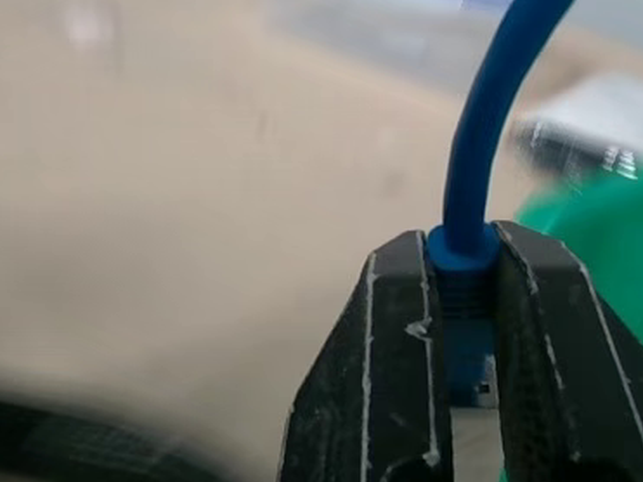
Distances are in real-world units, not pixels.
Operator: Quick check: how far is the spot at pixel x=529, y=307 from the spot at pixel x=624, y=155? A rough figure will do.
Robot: around 280 mm
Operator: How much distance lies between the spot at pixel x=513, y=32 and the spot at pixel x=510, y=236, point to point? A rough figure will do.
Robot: around 29 mm
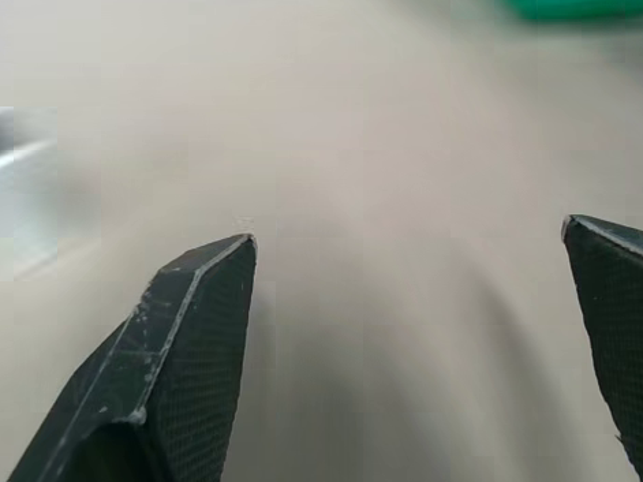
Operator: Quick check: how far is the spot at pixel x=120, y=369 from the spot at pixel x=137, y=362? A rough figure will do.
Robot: around 2 mm
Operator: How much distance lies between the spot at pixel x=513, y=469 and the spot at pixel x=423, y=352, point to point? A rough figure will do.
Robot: around 31 mm
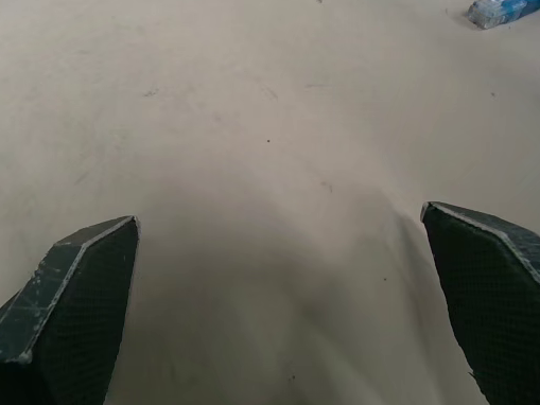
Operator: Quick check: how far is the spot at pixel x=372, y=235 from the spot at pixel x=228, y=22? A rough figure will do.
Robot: around 100 mm
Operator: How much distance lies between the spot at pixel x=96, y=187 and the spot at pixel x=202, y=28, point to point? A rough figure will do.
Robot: around 78 mm
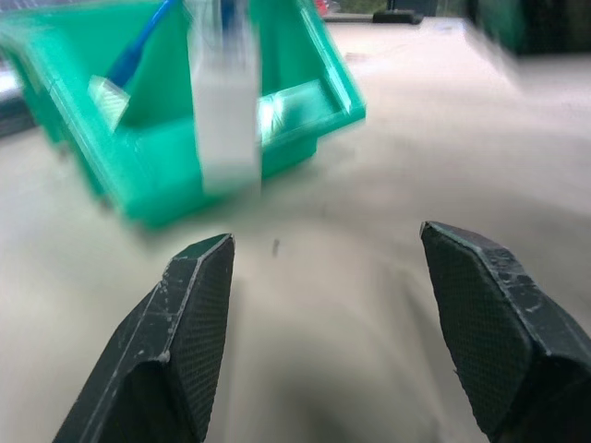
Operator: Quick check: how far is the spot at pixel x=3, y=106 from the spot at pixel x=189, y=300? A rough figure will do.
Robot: around 239 mm
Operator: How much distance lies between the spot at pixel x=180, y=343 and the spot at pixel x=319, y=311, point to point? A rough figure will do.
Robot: around 55 mm
